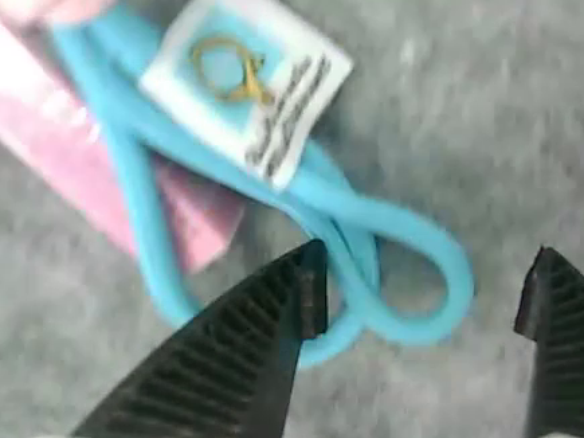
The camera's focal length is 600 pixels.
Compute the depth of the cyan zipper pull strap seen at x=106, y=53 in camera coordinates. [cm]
10.1
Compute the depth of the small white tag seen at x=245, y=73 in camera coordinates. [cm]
10.9
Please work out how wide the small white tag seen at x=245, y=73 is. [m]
0.030
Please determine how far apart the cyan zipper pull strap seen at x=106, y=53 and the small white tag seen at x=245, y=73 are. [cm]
2.3
